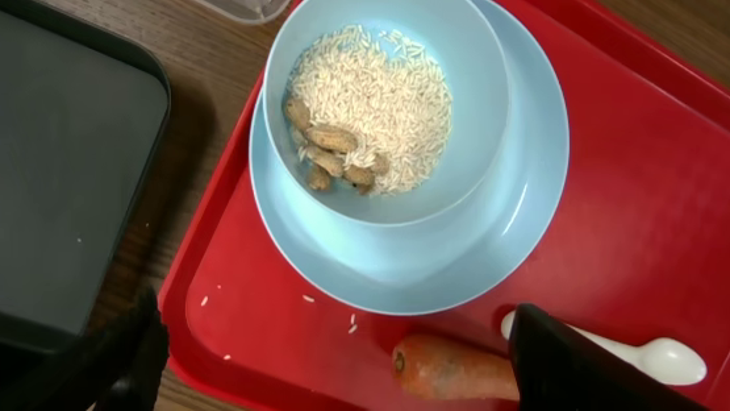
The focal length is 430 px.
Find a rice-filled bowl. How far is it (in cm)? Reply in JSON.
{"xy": [386, 107], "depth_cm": 23.3}
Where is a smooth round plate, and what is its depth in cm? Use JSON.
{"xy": [412, 270], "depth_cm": 26.2}
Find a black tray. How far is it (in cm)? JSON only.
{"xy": [44, 96], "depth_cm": 22.2}
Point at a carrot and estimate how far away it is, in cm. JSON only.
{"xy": [445, 370], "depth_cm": 23.9}
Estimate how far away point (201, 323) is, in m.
0.247
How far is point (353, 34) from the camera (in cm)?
23.8
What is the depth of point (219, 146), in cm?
24.1
